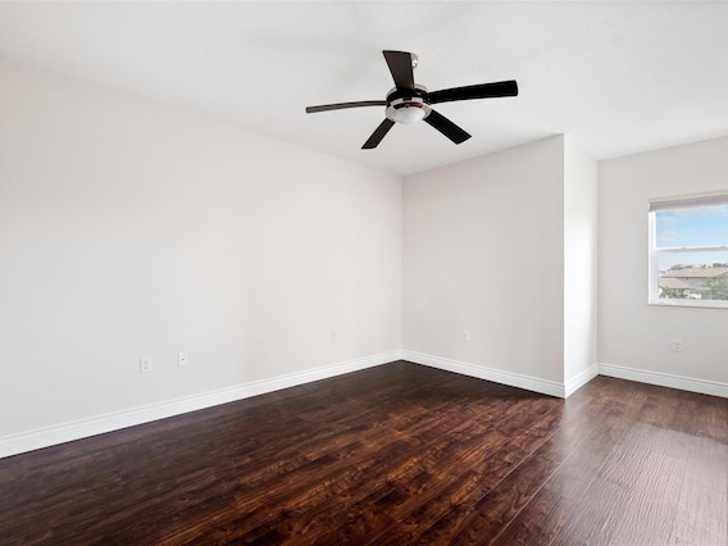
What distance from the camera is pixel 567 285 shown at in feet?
11.6

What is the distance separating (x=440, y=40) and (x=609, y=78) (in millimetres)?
1349

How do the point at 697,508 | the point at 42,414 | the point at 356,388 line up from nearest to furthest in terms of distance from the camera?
the point at 697,508
the point at 42,414
the point at 356,388

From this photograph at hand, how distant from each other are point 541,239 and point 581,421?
176cm

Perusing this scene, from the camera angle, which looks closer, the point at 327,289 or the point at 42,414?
the point at 42,414

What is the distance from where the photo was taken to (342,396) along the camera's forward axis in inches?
138

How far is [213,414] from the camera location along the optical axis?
3032 millimetres

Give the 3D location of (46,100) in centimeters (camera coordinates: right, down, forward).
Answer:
(-225, -122, 247)

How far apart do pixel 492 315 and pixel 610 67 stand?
2552 mm

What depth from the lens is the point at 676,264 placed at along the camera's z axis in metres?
3.87

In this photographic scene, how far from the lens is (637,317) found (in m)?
4.02

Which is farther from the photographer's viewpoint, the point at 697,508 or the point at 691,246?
the point at 691,246

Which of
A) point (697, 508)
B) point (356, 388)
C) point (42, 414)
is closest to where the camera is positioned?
point (697, 508)

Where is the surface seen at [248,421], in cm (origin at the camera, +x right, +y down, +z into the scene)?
(-97, 124, 291)

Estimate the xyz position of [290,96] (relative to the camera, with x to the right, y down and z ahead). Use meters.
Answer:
(-0.59, -1.41, 2.78)

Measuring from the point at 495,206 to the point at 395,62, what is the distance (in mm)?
2621

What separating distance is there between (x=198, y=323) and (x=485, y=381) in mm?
3144

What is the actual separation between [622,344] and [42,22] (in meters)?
5.84

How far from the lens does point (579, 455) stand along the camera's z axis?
7.76 feet

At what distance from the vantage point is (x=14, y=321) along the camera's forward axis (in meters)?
2.35

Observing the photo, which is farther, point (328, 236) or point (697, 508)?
point (328, 236)

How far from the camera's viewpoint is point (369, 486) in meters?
2.03

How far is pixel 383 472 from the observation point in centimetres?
217
